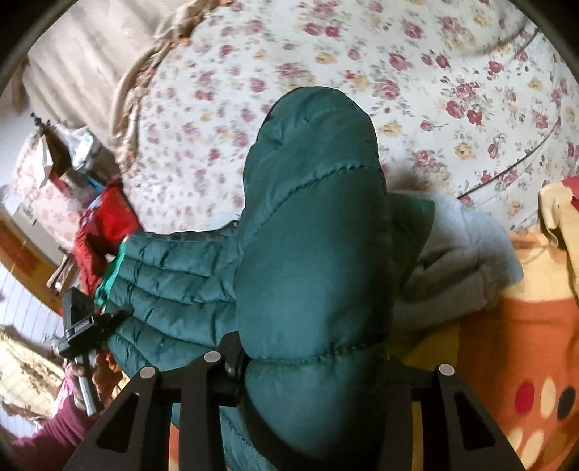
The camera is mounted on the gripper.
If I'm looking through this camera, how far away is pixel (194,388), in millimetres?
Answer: The camera is 61 mm from pixel (194,388).
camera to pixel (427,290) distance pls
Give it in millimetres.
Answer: Approximately 178 mm.
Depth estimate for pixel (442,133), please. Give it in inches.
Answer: Looks like 7.7 in.
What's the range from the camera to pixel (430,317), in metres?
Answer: 0.172 m.
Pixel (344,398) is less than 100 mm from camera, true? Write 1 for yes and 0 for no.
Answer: 1
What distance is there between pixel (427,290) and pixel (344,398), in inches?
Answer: I'd say 6.5 in.
